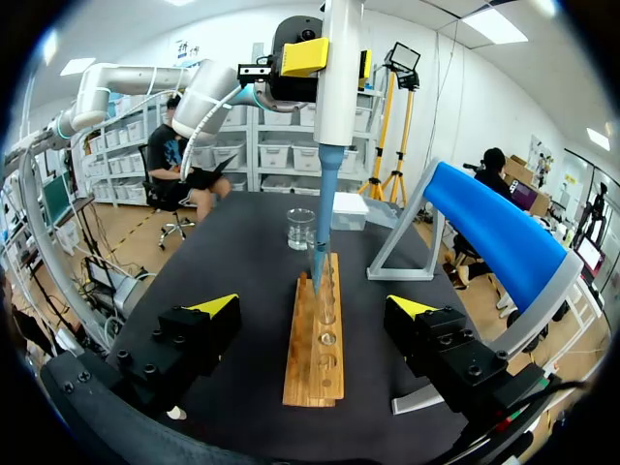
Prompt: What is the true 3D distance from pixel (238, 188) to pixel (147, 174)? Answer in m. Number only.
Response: 0.97

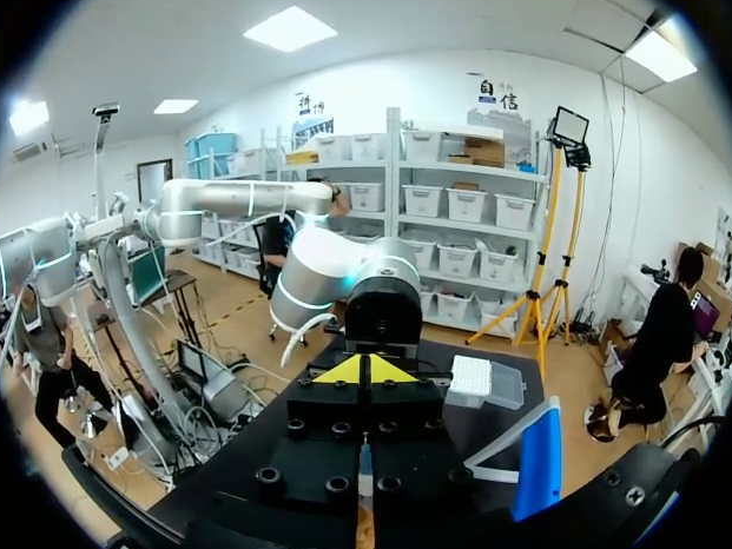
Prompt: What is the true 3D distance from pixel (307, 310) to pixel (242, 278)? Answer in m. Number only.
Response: 3.09

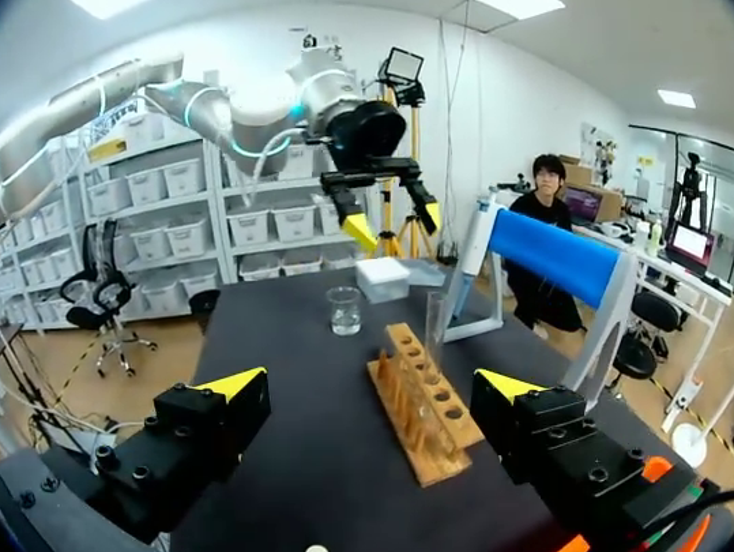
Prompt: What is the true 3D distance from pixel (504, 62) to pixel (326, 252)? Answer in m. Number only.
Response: 2.89

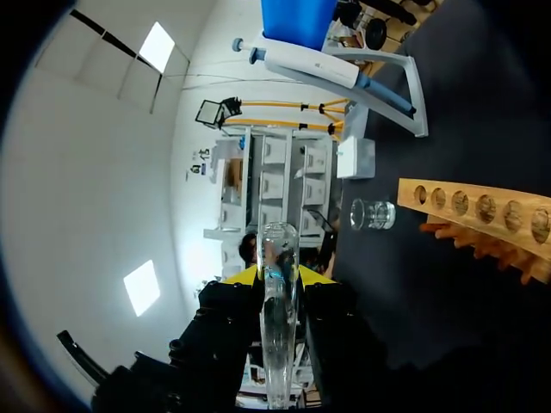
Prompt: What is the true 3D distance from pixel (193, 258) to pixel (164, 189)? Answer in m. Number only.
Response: 1.12

